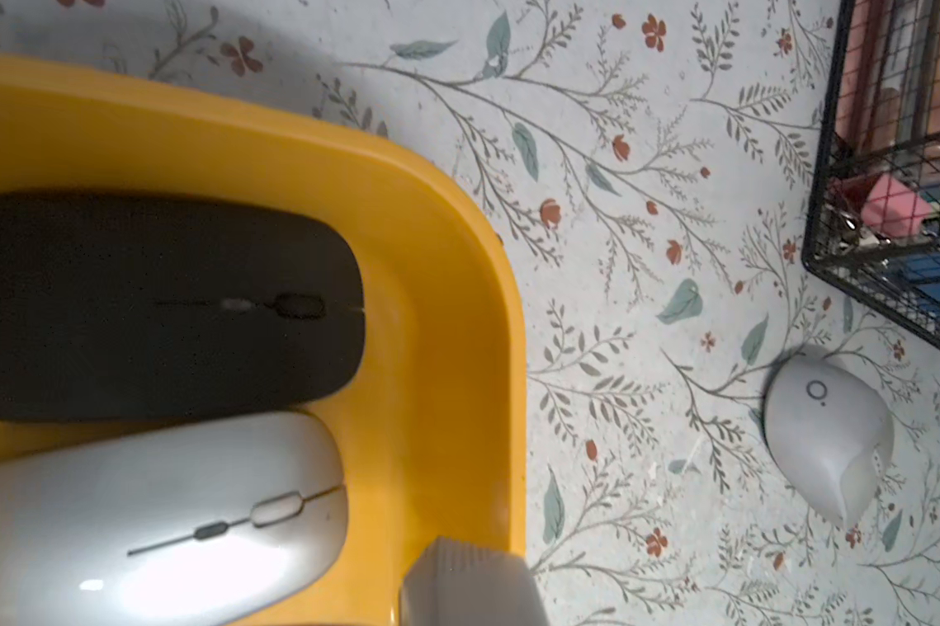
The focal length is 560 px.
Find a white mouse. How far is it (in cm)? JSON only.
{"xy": [828, 419], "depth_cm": 30.1}
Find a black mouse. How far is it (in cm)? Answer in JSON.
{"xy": [96, 305], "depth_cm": 14.4}
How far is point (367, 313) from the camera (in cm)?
19.5
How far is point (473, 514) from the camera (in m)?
0.173
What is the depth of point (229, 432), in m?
0.158
